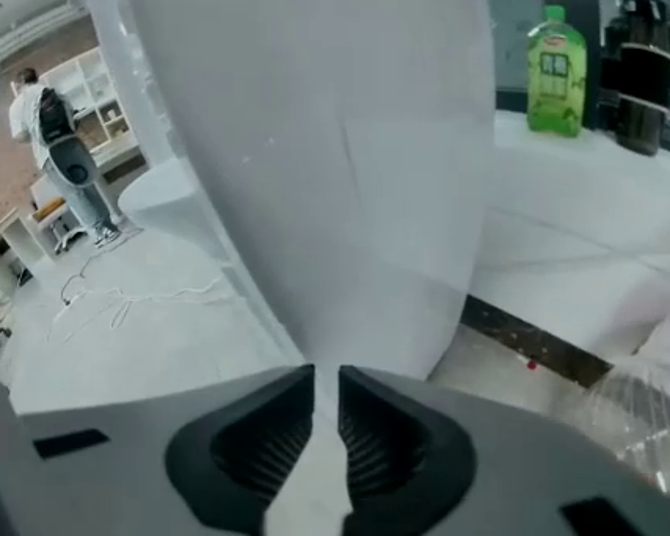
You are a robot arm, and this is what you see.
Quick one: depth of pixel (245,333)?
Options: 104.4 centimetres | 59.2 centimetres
59.2 centimetres
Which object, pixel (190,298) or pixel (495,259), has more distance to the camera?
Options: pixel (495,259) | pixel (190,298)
pixel (190,298)
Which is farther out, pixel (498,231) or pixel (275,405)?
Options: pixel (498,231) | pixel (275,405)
pixel (498,231)
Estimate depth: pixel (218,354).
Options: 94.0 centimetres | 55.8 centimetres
55.8 centimetres
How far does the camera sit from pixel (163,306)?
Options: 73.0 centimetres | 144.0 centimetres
73.0 centimetres
